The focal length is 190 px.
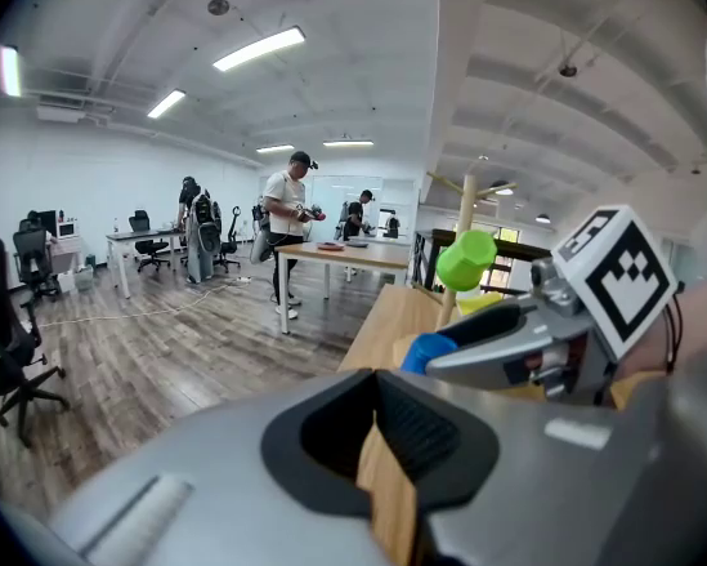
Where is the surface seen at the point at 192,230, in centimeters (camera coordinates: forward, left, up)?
(226.1, 225.4, 70.2)

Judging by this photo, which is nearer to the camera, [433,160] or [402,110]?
[433,160]

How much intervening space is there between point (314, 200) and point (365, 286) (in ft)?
12.07

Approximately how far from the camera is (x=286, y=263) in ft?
4.86

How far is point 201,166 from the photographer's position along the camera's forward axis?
3.72 m

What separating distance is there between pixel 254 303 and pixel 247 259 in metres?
2.40

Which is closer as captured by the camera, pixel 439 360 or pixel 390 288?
pixel 439 360

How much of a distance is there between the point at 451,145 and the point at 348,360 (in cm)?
576.2

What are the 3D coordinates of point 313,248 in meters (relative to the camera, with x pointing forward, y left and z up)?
(1.581, 0.331, 0.286)

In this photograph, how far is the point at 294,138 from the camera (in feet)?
15.91

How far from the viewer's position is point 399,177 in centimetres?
468.1

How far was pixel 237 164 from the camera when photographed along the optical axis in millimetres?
4645

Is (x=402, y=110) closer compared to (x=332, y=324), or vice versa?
(x=332, y=324)

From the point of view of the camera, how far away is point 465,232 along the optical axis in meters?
0.20

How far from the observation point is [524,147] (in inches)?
117.73

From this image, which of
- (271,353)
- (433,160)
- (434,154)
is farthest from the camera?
(433,160)

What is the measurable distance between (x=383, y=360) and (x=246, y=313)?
1965 mm

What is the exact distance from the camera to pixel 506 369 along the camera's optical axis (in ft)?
0.34

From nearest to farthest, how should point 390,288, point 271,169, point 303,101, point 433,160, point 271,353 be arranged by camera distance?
point 390,288, point 271,353, point 433,160, point 303,101, point 271,169

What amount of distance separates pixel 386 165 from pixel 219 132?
451.3 cm

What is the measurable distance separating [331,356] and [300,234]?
46.72 inches

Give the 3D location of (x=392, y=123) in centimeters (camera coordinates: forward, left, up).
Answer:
(378.7, -87.2, 385.6)

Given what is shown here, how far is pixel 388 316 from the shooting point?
0.53 m
